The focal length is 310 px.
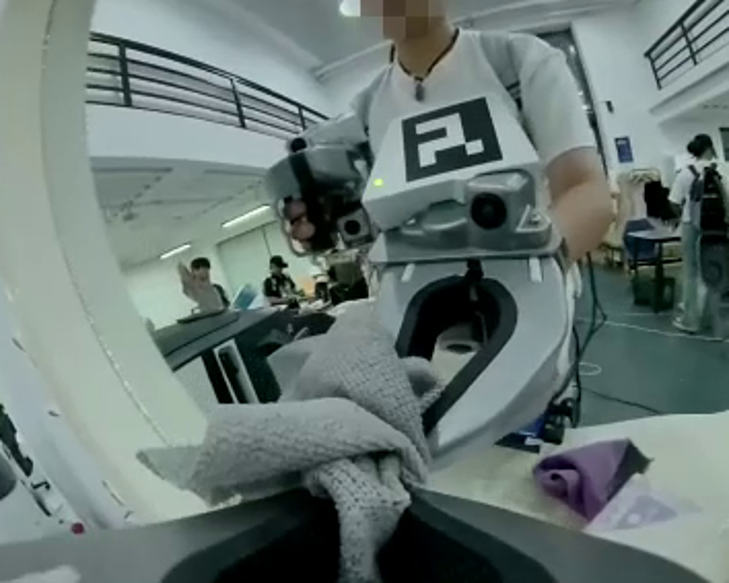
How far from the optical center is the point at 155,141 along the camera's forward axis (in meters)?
2.490

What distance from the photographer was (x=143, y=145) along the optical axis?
2370 millimetres

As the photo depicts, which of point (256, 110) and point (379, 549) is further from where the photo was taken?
point (256, 110)

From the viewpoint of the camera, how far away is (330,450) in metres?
0.083

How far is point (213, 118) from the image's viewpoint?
3188 mm

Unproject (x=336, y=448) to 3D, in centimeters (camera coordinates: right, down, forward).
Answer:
(-0.8, 4.6, 8.3)

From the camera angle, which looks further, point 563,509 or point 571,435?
point 571,435

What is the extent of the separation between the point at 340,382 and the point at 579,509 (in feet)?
1.342

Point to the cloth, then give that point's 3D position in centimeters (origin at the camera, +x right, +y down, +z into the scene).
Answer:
(330, 419), at (-1.0, 3.8, 8.7)

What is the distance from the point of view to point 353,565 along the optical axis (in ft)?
0.245

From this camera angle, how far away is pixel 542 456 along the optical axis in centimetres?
40.0

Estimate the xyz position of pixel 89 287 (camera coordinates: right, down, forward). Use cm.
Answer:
(-17.4, -0.8, 16.3)

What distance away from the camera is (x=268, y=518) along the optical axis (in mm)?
67

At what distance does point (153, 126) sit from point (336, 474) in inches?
136.81

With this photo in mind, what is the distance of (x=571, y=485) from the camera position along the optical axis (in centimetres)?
29.3

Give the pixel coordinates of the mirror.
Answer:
[227, 89]

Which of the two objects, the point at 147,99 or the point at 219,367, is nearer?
the point at 219,367

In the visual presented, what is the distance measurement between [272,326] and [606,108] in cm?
663.8

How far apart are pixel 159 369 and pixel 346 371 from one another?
0.515ft
